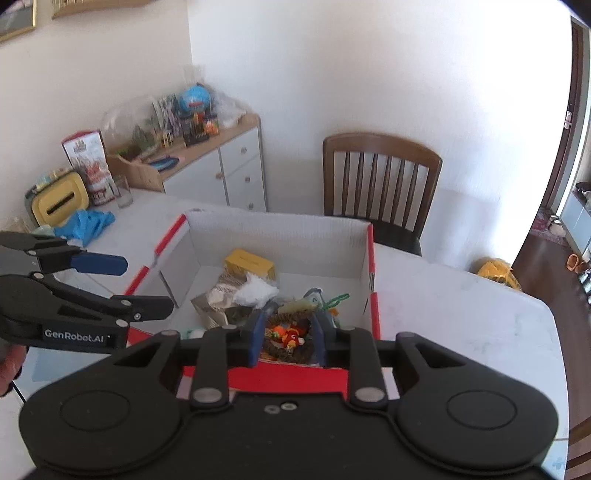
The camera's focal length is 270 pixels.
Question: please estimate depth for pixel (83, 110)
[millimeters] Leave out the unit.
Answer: 655

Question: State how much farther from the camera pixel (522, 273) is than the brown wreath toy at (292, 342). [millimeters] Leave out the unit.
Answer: 1152

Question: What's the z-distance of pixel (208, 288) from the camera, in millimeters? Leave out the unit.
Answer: 423

